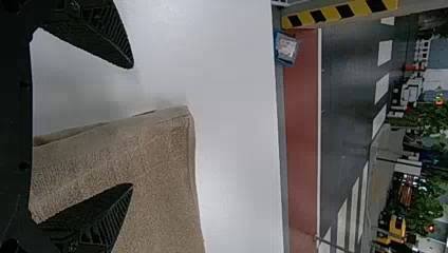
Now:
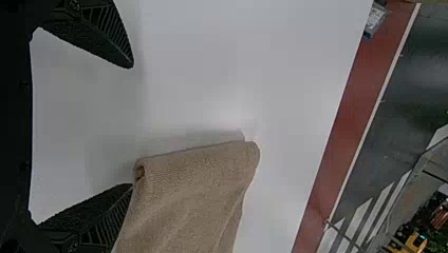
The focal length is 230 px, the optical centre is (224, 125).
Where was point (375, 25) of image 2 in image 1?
[293, 54]
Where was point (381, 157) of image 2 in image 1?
[340, 159]
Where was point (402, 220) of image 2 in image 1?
[378, 209]
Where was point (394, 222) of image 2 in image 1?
[373, 213]
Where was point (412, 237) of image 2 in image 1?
[392, 222]
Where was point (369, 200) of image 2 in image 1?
[345, 201]
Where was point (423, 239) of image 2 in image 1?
[401, 220]
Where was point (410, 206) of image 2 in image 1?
[380, 192]
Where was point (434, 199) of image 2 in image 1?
[395, 179]
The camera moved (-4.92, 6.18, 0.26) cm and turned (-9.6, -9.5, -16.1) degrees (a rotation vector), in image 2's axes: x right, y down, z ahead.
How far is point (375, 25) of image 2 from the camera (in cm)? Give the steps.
Match in image 1: (293, 54)
Lens distortion: small
Corrected for the turn = (293, 54) rotated by (9.6, 9.5, 16.1) degrees = (369, 34)
Shift in y = 34 − 25 = 9 px, too small to triangulate
Depth ≈ 162.3 cm
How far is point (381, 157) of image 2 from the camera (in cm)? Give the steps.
Match in image 1: (340, 159)
Lens distortion: small
Corrected for the turn = (340, 159) rotated by (9.6, 9.5, 16.1) degrees = (378, 161)
Shift in y = 161 − 157 = 4 px, too small to triangulate
Depth ≈ 345.2 cm
